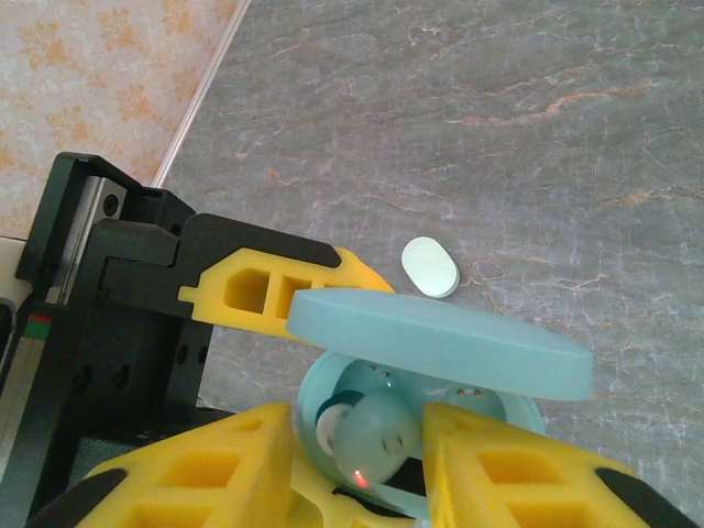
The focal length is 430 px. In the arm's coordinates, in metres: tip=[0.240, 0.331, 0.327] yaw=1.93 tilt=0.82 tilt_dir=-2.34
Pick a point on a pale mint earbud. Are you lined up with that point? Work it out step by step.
Pale mint earbud: pixel (380, 435)
Spot straight below the gripper: (362, 421)
Error right in the image ≈ 0.003 m
Error up in the image ≈ -0.002 m
Image right, in the arm's axes = (cos(yaw), sin(yaw)) = (cos(1.93), sin(1.93)) = (-0.352, 0.936)
Image up, in the arm's axes = (-sin(yaw), cos(yaw)) = (-0.936, -0.352)
Move = error right × image right + error up × image up = 0.003 × (-0.352, 0.936) + (-0.002) × (-0.936, -0.352) = (0.001, 0.004) m
New position = tip + move = (0.240, 0.331) + (0.001, 0.004) = (0.241, 0.335) m
Distance to move = √(0.001² + 0.004²) = 0.004 m
Lined up (within 0.02 m)? 0.004 < 0.02, so yes
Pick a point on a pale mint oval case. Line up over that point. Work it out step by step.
Pale mint oval case: pixel (429, 267)
Spot straight below the gripper: (362, 421)
Error right in the image ≈ -0.058 m (as if seen from straight overhead; perspective puts the point's pixel right of the landing spot)
Error up in the image ≈ 0.107 m
Image right, in the arm's axes = (cos(yaw), sin(yaw)) = (cos(1.93), sin(1.93)) = (-0.352, 0.936)
Image up, in the arm's axes = (-sin(yaw), cos(yaw)) = (-0.936, -0.352)
Move = error right × image right + error up × image up = -0.058 × (-0.352, 0.936) + 0.107 × (-0.936, -0.352) = (-0.080, -0.092) m
New position = tip + move = (0.240, 0.331) + (-0.080, -0.092) = (0.160, 0.239) m
Distance to move = √((-0.080)² + (-0.092)²) = 0.122 m
Lined up before moving (within 0.02 m)? 0.122 ≥ 0.02, so no
